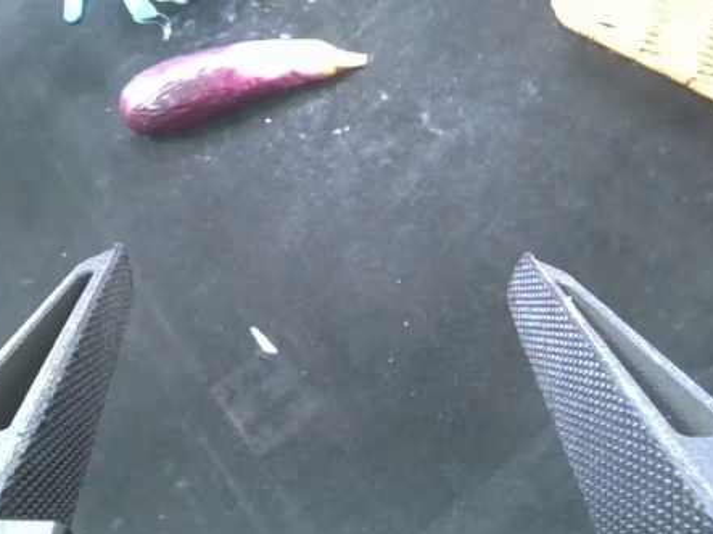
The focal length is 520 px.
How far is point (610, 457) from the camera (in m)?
0.093
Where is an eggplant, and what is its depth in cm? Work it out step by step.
Position in the image: (229, 81)
Edges: (121, 113), (326, 41)
Size in the image = √((326 - 121)² + (113 - 41)²) = 217 px
Actual size ≈ 15.0 cm
Distance from the camera = focal length × actual size / size in the image = 520 × 15.0 / 217 = 35.9 cm
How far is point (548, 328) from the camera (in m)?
0.116
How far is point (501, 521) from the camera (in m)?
0.243
